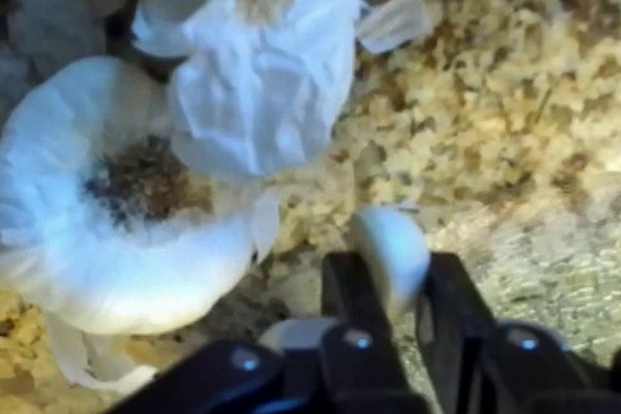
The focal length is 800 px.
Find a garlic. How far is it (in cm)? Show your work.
Position in the image: (120, 243)
Edge pixels: (7, 123), (200, 316)
Apparent size = √((200 - 7)² + (316 - 123)²) = 273 px
True size ≈ 5.8 cm
Distance = focal length × true size / apparent size = 800 × 5.8 / 273 = 17.0 cm
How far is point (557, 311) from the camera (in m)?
0.214
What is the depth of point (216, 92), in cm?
14.3
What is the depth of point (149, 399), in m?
0.110
